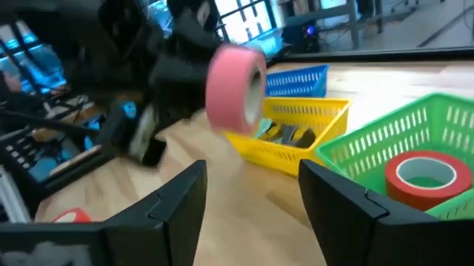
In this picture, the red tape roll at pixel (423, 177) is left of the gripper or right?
Right.
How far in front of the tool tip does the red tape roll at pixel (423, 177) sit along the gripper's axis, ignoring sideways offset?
10.6cm.
